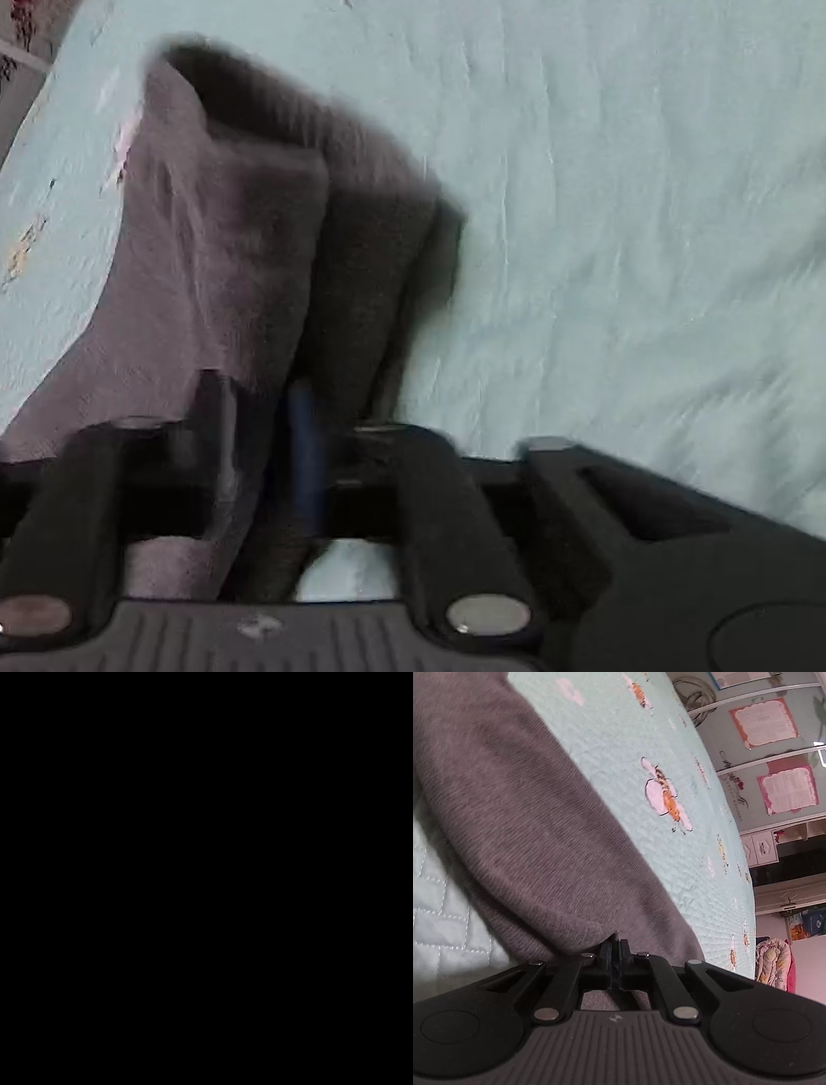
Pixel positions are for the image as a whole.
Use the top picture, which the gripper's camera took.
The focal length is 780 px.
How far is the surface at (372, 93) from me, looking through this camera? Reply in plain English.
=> The depth at the surface at (372, 93) is 249 mm.
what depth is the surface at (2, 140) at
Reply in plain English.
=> Along the camera's viewing axis, the surface at (2, 140) is 2202 mm out.
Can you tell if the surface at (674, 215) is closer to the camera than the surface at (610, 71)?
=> yes
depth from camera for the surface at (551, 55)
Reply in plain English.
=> The surface at (551, 55) lies at roughly 178 mm from the camera.
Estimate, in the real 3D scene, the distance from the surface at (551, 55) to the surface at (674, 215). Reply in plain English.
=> The surface at (551, 55) and the surface at (674, 215) sit about 63 mm from each other.
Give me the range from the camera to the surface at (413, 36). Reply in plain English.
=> In this image, the depth of the surface at (413, 36) is roughly 239 mm.
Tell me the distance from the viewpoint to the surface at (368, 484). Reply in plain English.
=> The range from the camera to the surface at (368, 484) is 94 mm.
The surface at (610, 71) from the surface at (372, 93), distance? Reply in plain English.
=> distance from the surface at (610, 71) to the surface at (372, 93) is roughly 108 mm
